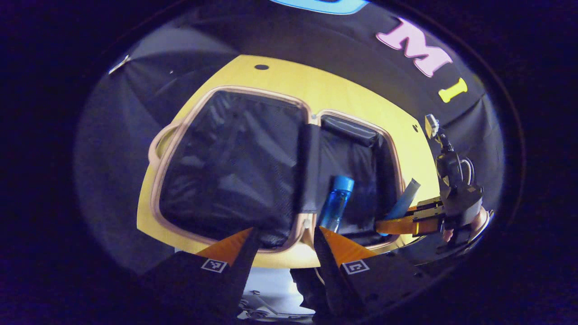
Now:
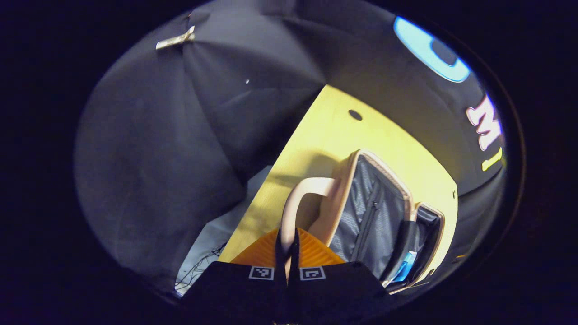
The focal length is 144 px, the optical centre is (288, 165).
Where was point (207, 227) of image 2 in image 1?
hidden
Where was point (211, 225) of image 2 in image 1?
hidden
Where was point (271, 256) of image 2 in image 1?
on the gripper
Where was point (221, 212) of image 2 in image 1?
hidden
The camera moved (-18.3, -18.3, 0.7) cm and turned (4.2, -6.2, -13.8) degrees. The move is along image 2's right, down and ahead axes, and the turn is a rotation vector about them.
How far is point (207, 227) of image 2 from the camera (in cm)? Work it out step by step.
In image 1: hidden, so can't triangulate
Depth ~ 74.3 cm
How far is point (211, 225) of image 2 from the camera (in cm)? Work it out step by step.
In image 1: hidden, so can't triangulate
Depth ~ 75.6 cm
